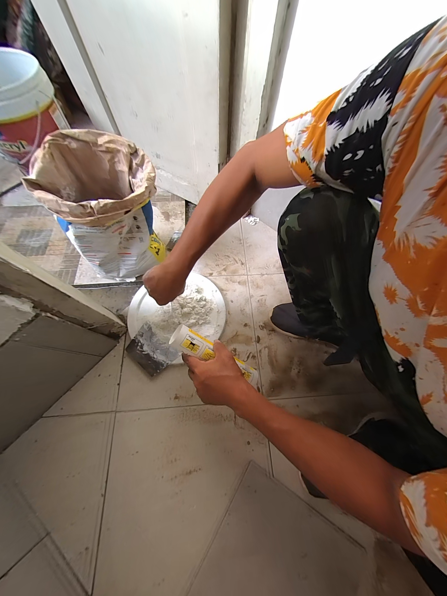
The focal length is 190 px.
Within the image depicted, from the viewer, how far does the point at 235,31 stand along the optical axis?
17.00 inches

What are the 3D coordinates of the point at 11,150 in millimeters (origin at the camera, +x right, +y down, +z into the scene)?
(-833, -577, 752)

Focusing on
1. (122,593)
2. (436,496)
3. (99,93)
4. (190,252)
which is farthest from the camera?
(99,93)

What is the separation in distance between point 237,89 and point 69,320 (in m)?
0.718

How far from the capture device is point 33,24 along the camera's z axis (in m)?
0.734

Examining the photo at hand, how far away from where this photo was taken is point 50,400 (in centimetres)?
51.8

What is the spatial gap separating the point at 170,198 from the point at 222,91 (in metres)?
0.493

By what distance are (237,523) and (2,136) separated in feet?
4.644

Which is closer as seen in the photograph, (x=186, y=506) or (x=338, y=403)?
(x=186, y=506)

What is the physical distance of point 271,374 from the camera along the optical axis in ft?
1.877

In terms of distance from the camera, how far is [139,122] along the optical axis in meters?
0.705

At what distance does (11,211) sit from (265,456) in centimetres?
141.7

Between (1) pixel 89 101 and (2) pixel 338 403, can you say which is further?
(1) pixel 89 101

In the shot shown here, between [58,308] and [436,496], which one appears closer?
[436,496]

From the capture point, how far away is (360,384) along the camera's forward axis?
573mm

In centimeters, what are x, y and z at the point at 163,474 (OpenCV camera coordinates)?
(-14.9, 43.7, 47.3)

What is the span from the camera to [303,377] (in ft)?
1.881

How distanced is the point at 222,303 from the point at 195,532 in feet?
1.815

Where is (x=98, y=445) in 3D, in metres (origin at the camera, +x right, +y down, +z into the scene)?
(-0.324, 0.382, 0.496)

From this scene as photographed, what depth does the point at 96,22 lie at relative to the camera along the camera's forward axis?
496 millimetres

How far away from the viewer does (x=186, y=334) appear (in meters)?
0.385

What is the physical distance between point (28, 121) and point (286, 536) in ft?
4.782

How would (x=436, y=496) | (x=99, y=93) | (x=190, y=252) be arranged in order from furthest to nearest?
(x=99, y=93)
(x=190, y=252)
(x=436, y=496)
